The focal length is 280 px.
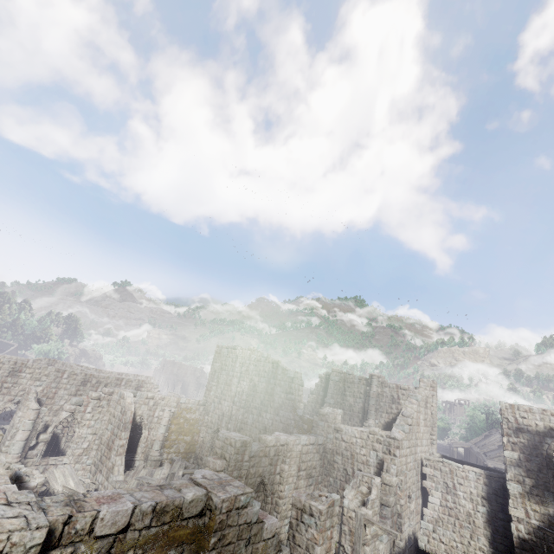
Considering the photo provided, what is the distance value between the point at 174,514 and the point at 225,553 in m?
1.80

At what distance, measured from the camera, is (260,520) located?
793 centimetres

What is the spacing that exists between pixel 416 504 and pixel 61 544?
23579 mm

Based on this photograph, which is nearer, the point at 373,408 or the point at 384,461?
the point at 384,461

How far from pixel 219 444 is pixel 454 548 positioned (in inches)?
714

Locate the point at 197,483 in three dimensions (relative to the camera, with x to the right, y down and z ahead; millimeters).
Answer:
(-2025, 5278, 7082)

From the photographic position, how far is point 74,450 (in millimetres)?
20203

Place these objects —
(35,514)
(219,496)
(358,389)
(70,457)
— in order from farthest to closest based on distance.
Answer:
1. (358,389)
2. (70,457)
3. (219,496)
4. (35,514)

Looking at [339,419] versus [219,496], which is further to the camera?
[339,419]

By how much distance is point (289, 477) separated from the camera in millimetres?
16219

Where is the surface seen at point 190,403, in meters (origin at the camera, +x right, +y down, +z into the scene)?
(-8.63, 12.70, 27.75)

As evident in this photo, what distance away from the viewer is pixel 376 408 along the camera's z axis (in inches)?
1096

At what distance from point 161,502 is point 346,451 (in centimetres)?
1740

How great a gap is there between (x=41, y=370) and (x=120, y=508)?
2334 cm

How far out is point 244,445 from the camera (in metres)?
13.8

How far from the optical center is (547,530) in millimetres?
11961

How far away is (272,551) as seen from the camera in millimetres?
8188

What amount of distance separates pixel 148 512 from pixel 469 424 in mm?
68135

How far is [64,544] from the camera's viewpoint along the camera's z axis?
15.0ft

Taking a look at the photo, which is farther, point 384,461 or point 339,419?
point 339,419

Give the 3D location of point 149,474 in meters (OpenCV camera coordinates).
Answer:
(-8.95, 13.87, 19.42)

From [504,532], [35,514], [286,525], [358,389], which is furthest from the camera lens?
[358,389]

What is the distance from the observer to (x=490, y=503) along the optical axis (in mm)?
18281
